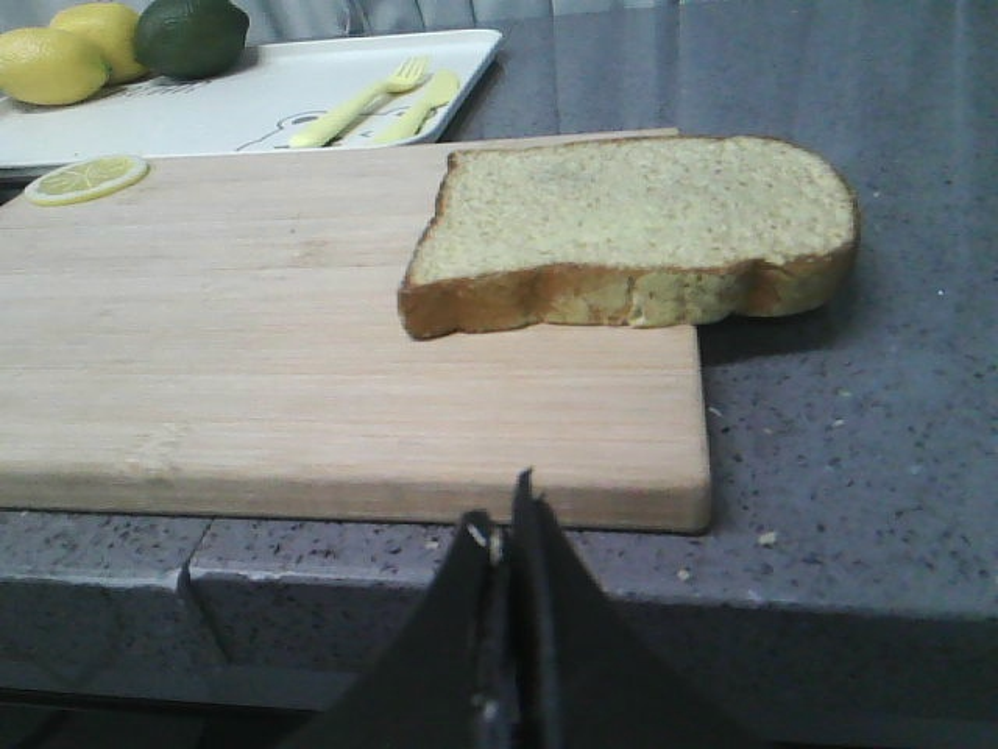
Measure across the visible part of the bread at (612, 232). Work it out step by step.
Physical size ≈ 13.8 cm
Endpoints: (418, 242), (858, 221)
Size in the image = √((858 - 418)² + (242 - 221)²) = 441 px
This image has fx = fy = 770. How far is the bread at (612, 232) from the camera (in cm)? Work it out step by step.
Distance = focal length · physical size / size in the image = 770 · 13.8 / 441 = 24.1 cm
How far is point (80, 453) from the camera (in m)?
0.21
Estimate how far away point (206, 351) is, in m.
0.25
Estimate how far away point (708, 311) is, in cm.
22.8
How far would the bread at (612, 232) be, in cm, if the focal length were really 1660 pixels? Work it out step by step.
Distance = focal length · physical size / size in the image = 1660 · 13.8 / 441 = 51.9 cm
